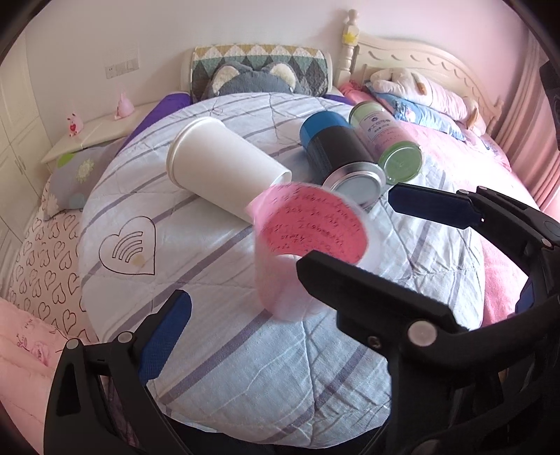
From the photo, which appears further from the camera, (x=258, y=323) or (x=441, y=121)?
(x=441, y=121)

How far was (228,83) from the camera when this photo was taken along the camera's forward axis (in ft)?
2.495

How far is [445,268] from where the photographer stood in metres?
0.168

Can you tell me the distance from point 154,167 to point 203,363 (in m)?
0.224

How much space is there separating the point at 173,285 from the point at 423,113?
4.302 feet

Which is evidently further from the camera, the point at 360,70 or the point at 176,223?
the point at 360,70

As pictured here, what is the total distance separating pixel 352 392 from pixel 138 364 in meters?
0.128

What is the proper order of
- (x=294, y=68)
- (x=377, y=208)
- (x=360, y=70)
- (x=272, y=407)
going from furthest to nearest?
(x=360, y=70) → (x=294, y=68) → (x=377, y=208) → (x=272, y=407)

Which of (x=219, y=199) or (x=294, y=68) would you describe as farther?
(x=294, y=68)

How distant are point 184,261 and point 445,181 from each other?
38.4 cm

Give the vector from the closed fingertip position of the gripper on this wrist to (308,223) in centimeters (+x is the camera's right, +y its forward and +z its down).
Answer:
(1.9, -0.8, -3.8)

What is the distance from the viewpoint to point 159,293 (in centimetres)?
14.1

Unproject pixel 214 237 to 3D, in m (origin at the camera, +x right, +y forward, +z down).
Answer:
(-0.051, 0.175, 0.006)

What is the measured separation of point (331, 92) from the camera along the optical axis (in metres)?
0.904

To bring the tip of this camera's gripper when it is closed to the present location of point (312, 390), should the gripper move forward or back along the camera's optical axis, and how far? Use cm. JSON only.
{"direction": "back", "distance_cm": 2.1}

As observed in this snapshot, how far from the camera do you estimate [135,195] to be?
198 mm

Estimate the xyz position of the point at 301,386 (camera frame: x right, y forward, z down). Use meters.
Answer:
(0.017, 0.111, 0.100)

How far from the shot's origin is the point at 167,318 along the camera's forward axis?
80mm

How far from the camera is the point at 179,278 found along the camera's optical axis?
5.91 inches

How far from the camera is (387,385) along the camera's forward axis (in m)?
0.108

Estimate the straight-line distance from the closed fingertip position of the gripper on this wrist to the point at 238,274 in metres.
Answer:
0.038

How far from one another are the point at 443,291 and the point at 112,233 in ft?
1.052

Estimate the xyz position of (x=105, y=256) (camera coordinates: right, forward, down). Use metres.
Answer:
(-0.155, 0.152, 0.024)

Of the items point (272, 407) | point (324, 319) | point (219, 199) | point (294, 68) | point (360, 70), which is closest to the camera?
point (272, 407)

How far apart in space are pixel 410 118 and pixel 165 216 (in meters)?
1.142

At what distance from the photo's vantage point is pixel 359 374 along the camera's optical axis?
0.115 m

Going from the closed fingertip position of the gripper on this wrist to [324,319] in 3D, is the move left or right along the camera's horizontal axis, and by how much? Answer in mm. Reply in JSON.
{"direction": "right", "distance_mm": 35}
